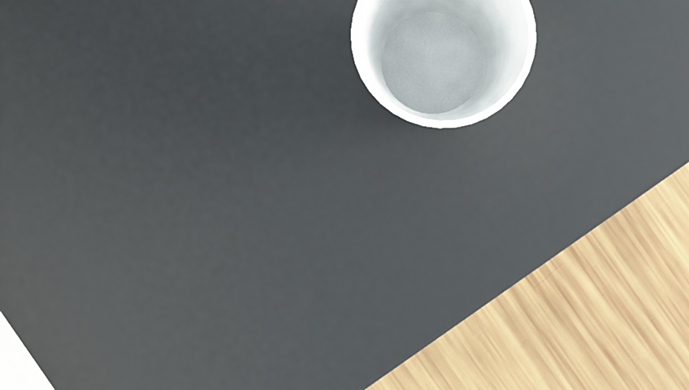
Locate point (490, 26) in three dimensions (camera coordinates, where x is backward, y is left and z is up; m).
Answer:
(-0.856, -0.069, 0.080)

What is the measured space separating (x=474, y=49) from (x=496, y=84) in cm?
5.8

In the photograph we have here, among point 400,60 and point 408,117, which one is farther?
point 400,60

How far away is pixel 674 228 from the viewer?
156.6cm

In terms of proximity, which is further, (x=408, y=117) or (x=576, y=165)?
(x=576, y=165)

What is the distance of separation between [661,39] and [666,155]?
5.8cm

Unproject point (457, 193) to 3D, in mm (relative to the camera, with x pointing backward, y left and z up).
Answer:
(-890, -56, 1)

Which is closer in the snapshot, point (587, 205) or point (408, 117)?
point (408, 117)

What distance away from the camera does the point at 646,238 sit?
1566 mm

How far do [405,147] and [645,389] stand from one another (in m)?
0.733

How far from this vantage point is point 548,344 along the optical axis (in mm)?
1562

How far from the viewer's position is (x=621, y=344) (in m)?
1.562

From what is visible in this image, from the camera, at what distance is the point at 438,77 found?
0.888m

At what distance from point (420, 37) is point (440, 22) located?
13mm

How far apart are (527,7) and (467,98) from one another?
0.354 ft

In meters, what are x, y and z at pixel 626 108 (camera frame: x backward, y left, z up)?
(-0.892, -0.139, 0.043)

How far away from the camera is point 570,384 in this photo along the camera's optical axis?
1560 millimetres

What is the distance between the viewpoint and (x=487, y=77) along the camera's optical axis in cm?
86.9

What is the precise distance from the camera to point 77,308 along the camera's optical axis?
34.95 inches

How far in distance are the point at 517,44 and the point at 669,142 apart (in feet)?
0.401

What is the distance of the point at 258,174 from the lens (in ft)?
2.922
